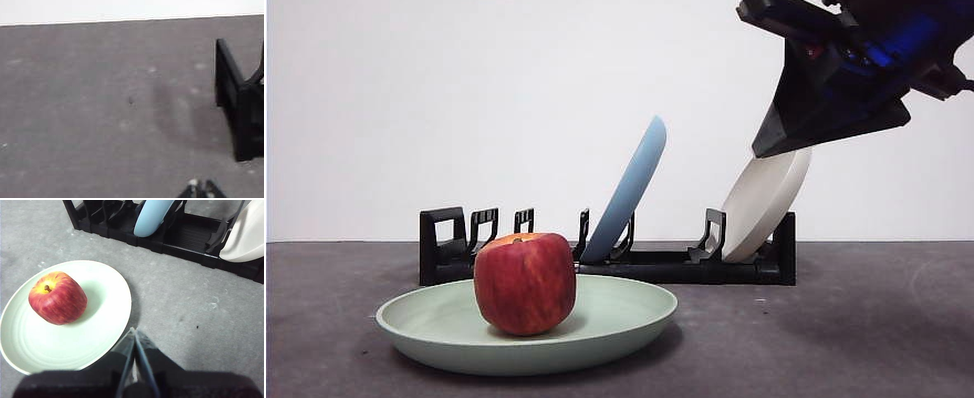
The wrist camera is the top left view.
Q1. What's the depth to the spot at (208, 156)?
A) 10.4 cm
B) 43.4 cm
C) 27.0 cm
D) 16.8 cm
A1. B

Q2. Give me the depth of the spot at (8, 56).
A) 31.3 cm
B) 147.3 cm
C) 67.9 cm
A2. C

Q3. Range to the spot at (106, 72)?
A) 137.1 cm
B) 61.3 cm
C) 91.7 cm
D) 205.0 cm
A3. B

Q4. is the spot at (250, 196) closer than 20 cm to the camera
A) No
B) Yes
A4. A

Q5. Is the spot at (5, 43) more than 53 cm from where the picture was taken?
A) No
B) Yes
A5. B

